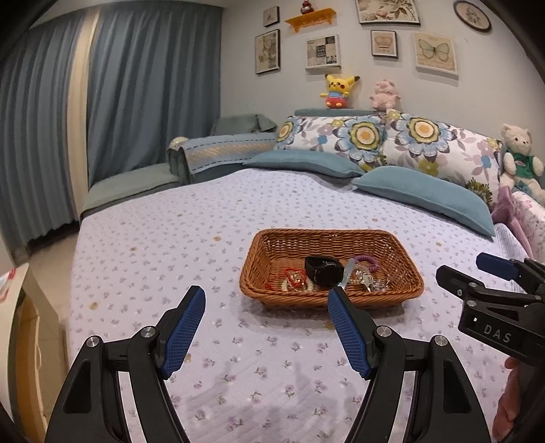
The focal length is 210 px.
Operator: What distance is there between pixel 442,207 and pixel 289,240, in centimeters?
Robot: It's about 59.8 centimeters.
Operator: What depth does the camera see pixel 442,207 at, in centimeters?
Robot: That's 55.1 centimeters.
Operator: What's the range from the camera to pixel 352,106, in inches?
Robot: Its depth is about 45.0 inches.
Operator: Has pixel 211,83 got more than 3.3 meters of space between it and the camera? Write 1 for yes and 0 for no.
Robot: 0
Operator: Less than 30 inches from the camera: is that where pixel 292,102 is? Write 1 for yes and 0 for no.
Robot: 0
